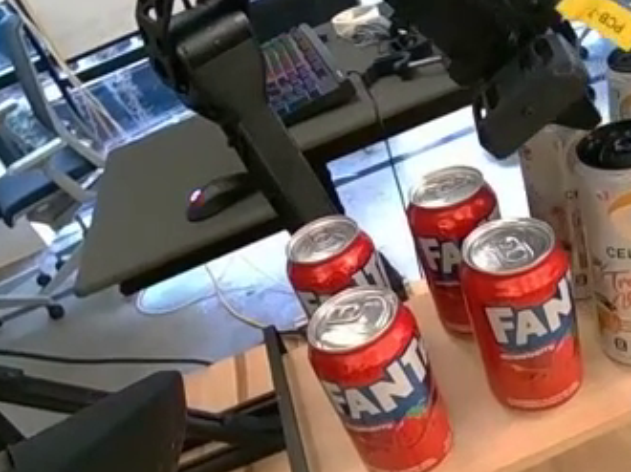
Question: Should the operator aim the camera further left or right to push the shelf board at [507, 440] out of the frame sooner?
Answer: left

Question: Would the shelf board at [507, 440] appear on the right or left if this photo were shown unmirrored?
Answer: right

